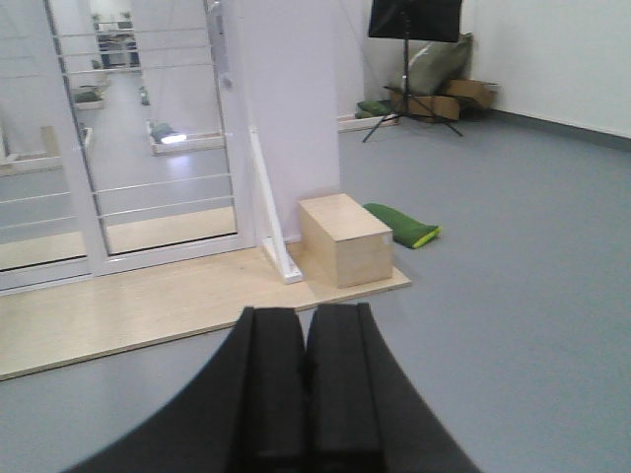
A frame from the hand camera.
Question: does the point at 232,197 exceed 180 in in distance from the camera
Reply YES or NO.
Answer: NO

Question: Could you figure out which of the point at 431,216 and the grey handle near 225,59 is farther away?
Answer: The point at 431,216 is further.

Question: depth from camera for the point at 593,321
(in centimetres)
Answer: Somewhere near 163.7 cm.

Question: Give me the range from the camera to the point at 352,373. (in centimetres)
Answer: Somewhere near 10.7 cm.

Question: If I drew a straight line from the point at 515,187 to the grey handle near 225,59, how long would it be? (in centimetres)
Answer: approx 191.3 cm

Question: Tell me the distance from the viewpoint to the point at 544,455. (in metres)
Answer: Roughly 1.162 m.

